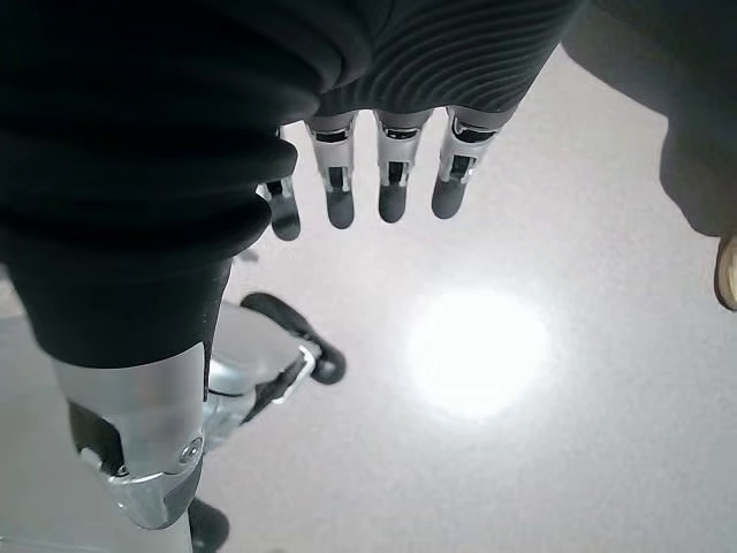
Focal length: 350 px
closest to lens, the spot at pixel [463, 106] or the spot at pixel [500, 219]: spot at pixel [463, 106]
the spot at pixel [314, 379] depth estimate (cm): 57
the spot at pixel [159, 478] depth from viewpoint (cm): 7
